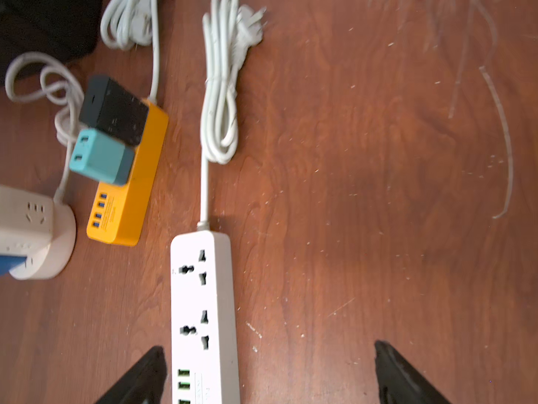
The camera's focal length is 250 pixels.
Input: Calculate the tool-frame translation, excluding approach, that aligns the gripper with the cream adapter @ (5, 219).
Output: The alignment correction needed for the cream adapter @ (5, 219) in the gripper's frame is 28.7 cm left and 2.9 cm down.
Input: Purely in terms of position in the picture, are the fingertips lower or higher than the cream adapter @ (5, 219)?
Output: The fingertips are lower in the picture.
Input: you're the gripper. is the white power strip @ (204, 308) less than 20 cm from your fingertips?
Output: yes
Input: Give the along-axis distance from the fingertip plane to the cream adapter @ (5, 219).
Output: Roughly 16.9 cm.
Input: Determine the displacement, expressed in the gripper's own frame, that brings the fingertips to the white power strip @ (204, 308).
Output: Move the gripper 6.3 cm left, 7.3 cm down and 9.9 cm forward.
